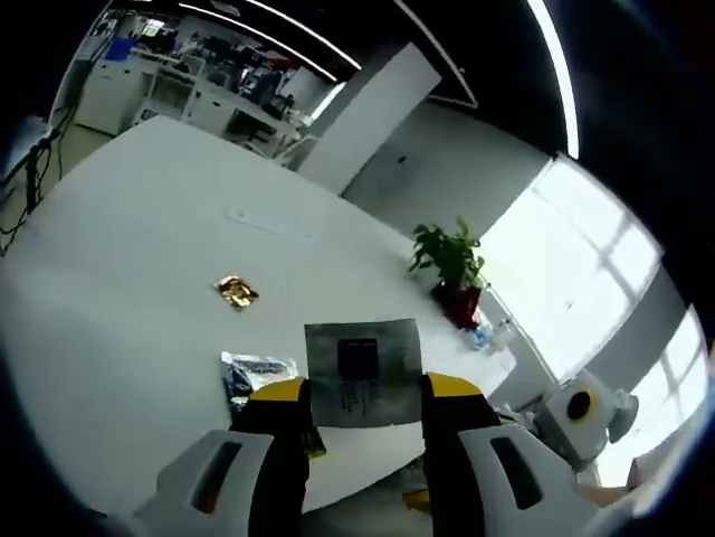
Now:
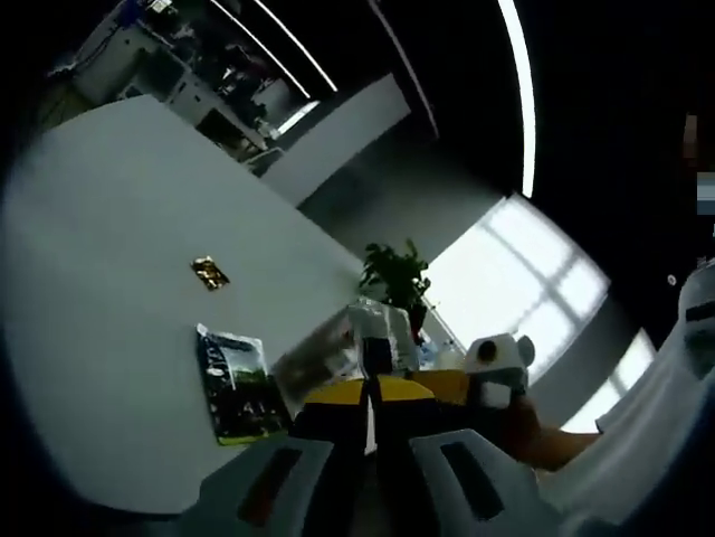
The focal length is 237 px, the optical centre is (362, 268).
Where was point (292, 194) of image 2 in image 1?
[334, 181]
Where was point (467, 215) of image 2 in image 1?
[515, 182]
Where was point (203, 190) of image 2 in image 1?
[227, 199]
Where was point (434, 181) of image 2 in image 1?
[478, 149]
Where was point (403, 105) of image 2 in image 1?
[433, 73]
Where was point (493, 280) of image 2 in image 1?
[548, 250]
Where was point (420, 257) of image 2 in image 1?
[471, 235]
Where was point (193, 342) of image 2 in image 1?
[219, 372]
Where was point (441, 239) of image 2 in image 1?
[493, 209]
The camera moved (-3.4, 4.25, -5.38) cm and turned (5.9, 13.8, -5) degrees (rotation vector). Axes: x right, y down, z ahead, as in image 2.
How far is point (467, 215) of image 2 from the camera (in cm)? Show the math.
Match in image 1: (515, 182)
Lens distortion: too large to triangulate
Depth by eye: about 264.7 cm
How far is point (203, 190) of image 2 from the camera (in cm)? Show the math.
Match in image 1: (227, 199)
Lens distortion: too large to triangulate
Depth by eye: about 50.4 cm
